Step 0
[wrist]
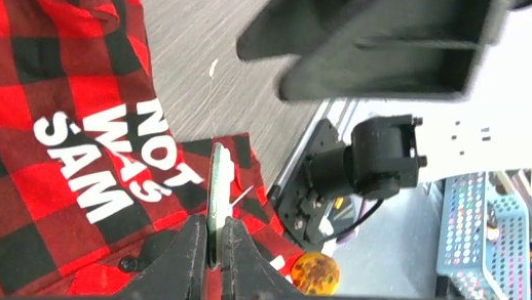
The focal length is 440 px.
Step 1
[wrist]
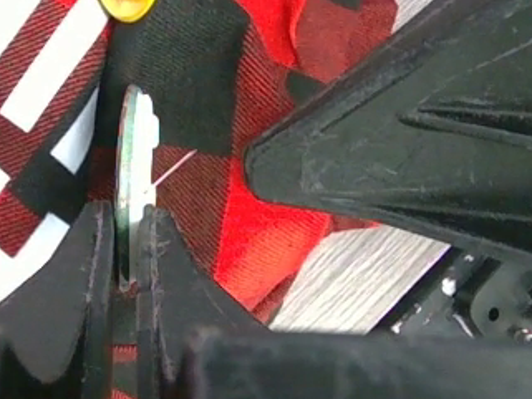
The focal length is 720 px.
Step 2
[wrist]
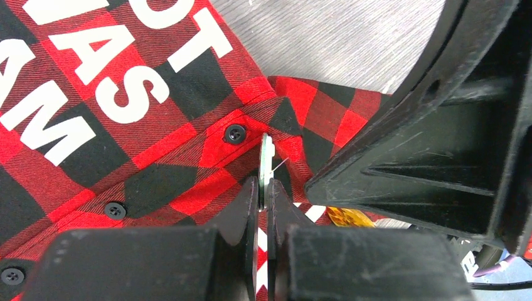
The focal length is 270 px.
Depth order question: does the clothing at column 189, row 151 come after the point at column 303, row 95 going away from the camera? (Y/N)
N
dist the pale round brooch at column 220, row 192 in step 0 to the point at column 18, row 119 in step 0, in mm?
It's about 259mm.
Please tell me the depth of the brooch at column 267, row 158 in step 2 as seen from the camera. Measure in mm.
Estimated at 137mm.
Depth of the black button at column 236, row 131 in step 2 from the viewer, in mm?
Approximately 154mm.
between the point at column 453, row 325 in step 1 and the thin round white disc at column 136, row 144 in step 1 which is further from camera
The point at column 453, row 325 in step 1, I'd say.
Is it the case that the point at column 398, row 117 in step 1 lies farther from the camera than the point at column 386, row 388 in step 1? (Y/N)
Y
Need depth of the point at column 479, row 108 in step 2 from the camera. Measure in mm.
About 97mm from the camera.
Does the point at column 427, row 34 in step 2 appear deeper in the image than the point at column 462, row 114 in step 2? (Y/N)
Y
